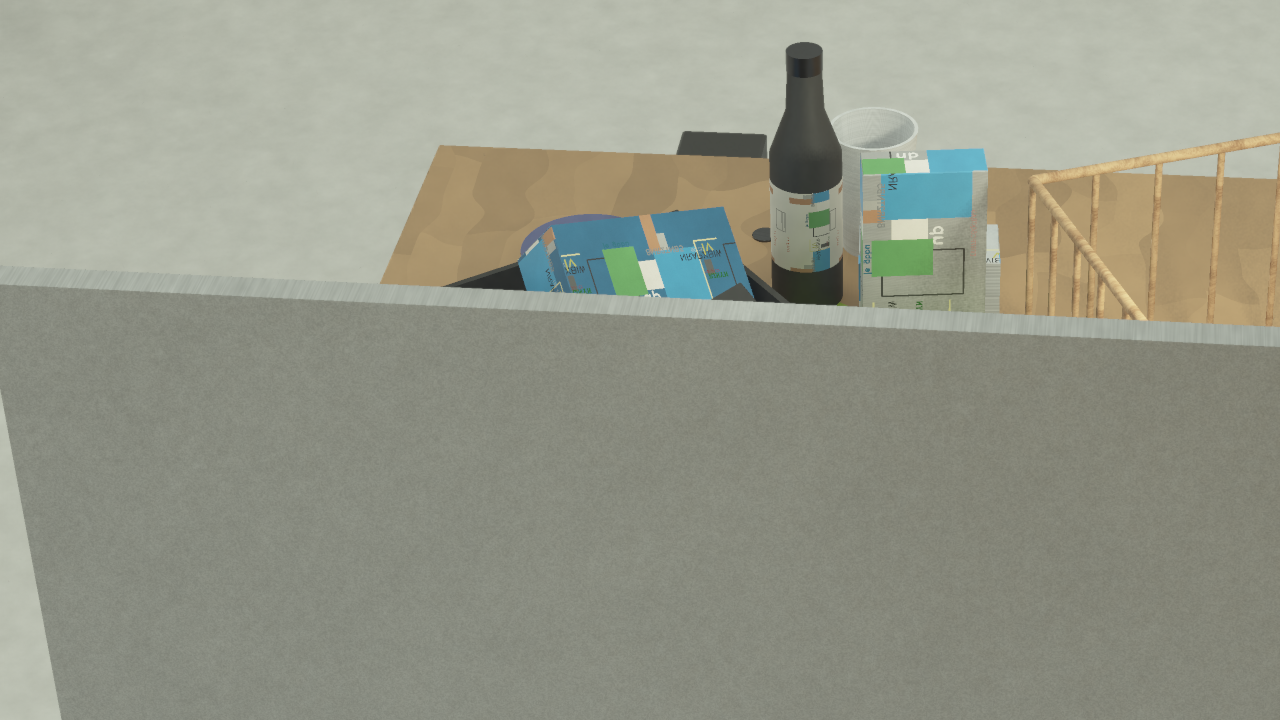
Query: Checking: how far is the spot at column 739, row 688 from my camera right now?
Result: 6.0 feet or so.
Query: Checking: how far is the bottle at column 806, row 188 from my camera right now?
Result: 8.3 feet or so.
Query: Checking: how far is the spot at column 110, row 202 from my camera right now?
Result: 15.2 feet or so.
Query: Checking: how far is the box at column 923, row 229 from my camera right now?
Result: 7.9 feet or so.
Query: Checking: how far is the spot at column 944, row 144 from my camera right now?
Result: 15.3 feet or so.
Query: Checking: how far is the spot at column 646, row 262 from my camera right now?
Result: 8.0 feet or so.
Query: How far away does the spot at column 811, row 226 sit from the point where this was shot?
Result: I'd estimate 8.3 feet.
